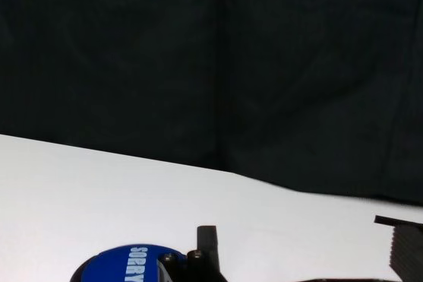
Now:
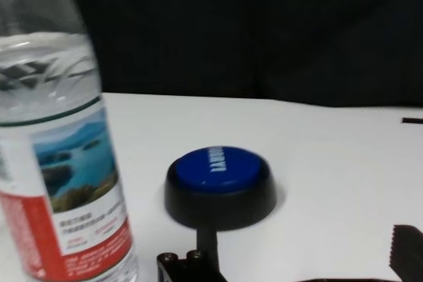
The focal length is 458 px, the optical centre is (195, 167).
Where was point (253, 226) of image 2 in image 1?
out of view
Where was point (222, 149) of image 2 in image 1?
[146, 253]
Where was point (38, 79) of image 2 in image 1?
out of view
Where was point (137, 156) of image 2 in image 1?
[55, 237]
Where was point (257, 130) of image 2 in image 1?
[207, 214]
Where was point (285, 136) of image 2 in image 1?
[239, 227]
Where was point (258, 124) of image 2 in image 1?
[210, 206]
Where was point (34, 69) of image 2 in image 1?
out of view
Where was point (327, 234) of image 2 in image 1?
out of view
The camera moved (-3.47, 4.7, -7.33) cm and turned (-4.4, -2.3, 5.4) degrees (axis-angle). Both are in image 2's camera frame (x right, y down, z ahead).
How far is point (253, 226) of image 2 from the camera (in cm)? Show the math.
In image 1: out of view, so can't triangulate
Depth by eye ~ 32.6 cm
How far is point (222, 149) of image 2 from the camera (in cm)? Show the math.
In image 1: (146, 253)
Lens distortion: small
Corrected for the turn = (146, 253) rotated by (4.4, 2.3, -5.4) degrees = (172, 220)
Shift in y = 220 - 149 = 71 px
Pixels from centre = 220 - 167 = 53 px
Depth = (focal length * move down - pixels from centre * move ahead) / shift = (458 * 4.7 - 53 * (-7.33)) / 71 = (2152.6 - (-388.49)) / 71 = 2541.09 / 71 = 35.8 cm
